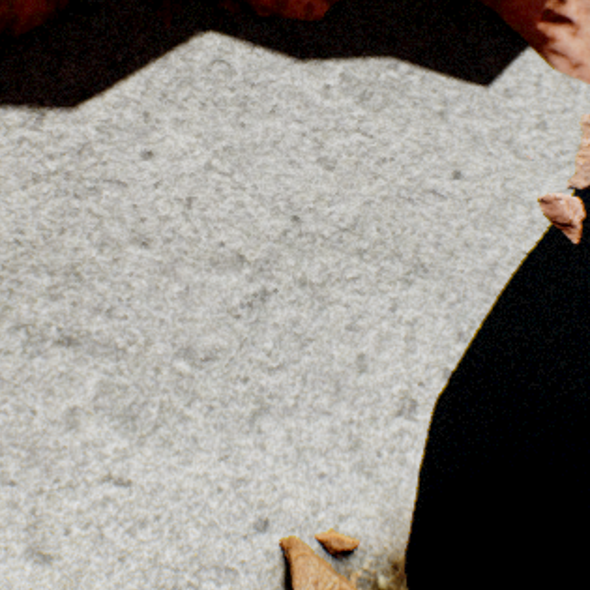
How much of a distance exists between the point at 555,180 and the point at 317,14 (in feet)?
16.6

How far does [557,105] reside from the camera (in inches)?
438

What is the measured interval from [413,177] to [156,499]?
19.3 ft

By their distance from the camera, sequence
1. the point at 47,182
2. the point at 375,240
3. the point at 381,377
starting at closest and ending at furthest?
the point at 47,182, the point at 381,377, the point at 375,240

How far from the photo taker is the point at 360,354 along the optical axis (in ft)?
27.3

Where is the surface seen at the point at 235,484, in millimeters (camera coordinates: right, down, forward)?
(-700, 2052, 7254)

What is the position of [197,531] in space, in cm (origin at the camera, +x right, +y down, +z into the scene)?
(-107, 245, 697)

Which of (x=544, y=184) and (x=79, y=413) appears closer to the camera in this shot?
(x=79, y=413)

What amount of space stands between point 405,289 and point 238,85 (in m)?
3.94

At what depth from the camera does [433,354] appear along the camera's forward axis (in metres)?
8.72

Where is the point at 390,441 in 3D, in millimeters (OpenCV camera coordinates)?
(1183, 1749, 8104)

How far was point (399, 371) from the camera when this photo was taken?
8.47 meters

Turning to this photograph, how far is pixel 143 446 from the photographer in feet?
23.4

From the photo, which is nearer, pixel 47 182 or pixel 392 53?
pixel 47 182

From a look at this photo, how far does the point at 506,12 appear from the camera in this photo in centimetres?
1133

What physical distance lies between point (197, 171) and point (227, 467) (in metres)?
3.80

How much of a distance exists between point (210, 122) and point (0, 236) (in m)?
3.24

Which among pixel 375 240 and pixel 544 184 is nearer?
pixel 375 240

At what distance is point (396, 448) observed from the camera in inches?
319

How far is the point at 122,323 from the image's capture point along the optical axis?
7.44 metres

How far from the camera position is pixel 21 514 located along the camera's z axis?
6596 millimetres

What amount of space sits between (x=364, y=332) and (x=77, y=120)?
4.89 m

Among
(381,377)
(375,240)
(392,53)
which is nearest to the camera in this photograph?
(381,377)
